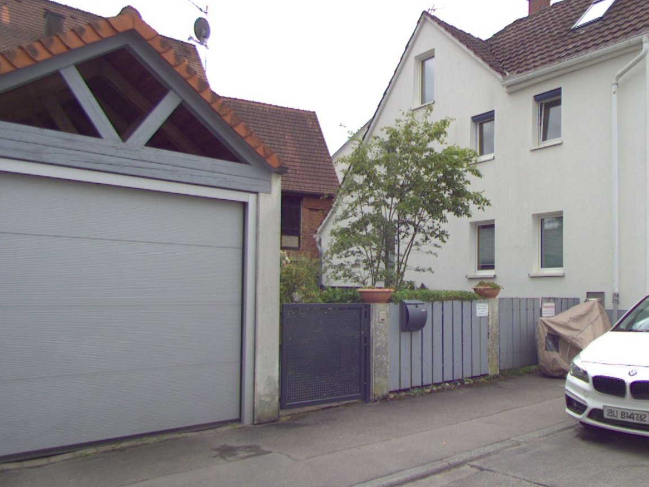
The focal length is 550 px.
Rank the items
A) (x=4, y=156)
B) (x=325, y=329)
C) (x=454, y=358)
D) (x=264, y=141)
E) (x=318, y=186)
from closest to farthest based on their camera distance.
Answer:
(x=4, y=156), (x=264, y=141), (x=325, y=329), (x=454, y=358), (x=318, y=186)

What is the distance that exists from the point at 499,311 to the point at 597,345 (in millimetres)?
3215

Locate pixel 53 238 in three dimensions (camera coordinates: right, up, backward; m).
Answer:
(-2.41, 0.03, -5.35)

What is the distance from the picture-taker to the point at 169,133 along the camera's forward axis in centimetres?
687

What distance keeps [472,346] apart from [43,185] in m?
5.92

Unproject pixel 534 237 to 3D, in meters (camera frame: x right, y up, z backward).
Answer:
(4.47, 0.13, -11.30)

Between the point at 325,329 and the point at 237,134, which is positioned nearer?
the point at 237,134

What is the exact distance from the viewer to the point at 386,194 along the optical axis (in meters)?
10.0

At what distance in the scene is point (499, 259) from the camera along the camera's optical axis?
11.9 meters

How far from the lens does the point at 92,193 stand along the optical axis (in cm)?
558

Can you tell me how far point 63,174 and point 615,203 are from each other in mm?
8801

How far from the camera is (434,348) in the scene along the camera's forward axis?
25.6ft

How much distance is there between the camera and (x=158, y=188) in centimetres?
583

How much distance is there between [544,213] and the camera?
1126 cm

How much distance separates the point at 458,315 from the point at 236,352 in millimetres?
3500

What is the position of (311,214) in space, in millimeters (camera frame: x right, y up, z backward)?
(-605, 1528, -30596)

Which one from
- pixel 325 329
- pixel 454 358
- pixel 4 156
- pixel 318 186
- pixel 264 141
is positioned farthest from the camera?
pixel 318 186

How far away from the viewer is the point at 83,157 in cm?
540

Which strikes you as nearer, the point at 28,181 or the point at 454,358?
the point at 28,181

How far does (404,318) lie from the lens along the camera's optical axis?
744cm

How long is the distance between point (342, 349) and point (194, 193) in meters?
2.55

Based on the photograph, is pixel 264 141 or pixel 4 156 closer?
pixel 4 156

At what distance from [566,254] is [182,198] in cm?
777
